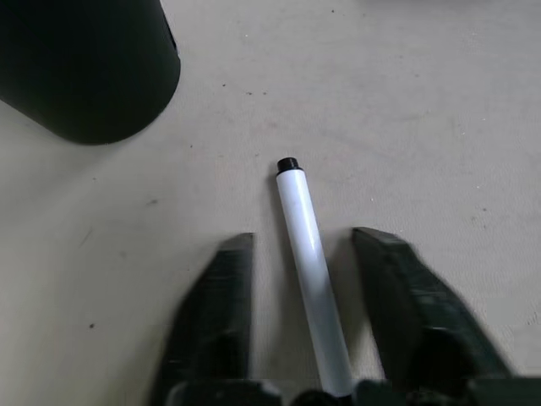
how far away is the white marker at column 307, row 245 from the camera in this shot
Answer:
10.4 cm
Please tell me the depth of point column 126, row 90 as seen from the camera.
Answer:
11.4 cm
Tell me if point column 30, row 348 is beyond 5 cm from the camera.
Answer:
yes
What's the range from the camera to point column 223, row 75?
Answer:
13.4 cm
how far away is point column 74, row 165 from the camera in this shot
Answer:
12.6 cm
Would point column 467, row 50 be more than 6 cm from the camera in this shot?
Answer:
yes
Under 30 cm from the camera, point column 279, row 220?
Answer:
yes
Looking at this photo, what's the depth of point column 417, row 70?
Answer:
12.9 cm
